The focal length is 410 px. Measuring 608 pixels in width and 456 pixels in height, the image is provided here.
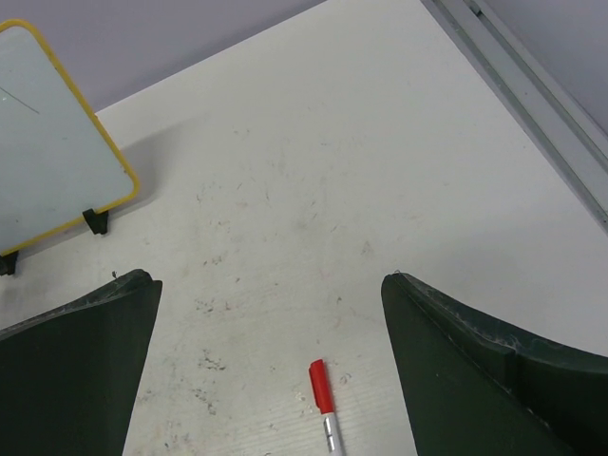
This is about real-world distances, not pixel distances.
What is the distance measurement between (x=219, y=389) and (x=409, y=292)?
29.6 cm

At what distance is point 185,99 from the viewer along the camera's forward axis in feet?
1.876

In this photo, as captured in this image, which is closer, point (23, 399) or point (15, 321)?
point (23, 399)

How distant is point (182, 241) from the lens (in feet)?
1.499

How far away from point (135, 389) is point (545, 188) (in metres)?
0.372

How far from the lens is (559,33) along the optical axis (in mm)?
433

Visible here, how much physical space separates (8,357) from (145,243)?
1.393 ft

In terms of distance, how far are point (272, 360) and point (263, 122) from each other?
28.7 cm

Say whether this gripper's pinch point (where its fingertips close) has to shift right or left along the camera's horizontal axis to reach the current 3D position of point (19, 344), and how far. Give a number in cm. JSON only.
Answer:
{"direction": "left", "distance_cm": 4.1}

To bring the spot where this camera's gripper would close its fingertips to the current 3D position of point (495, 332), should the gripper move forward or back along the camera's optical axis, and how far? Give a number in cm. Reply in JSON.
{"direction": "back", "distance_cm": 6.0}

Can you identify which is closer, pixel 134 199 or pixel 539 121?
pixel 539 121

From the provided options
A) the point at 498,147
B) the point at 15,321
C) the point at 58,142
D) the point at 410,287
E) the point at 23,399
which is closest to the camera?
the point at 23,399

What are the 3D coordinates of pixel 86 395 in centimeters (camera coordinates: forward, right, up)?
(9.1, -5.0, -3.8)

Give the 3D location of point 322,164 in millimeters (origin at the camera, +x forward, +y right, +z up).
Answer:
(452, 20, 69)

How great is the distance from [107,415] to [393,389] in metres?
0.271

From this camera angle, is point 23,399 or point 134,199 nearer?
point 23,399

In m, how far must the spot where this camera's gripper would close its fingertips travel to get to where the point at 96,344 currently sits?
0.066

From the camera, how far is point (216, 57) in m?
0.596

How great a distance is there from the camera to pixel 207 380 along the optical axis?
0.374 m

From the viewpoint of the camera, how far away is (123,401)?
113 millimetres

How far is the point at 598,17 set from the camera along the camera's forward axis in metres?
0.377

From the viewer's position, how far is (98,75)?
23.16 inches

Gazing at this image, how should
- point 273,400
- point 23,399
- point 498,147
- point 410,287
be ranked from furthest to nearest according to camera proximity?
point 498,147 → point 273,400 → point 410,287 → point 23,399

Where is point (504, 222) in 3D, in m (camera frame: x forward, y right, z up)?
(0.369, 0.174, 0.004)

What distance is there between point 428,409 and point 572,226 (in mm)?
311

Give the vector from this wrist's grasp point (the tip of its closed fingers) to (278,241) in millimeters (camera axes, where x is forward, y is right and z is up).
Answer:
(274, -13, 4)

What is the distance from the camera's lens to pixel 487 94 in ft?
1.428
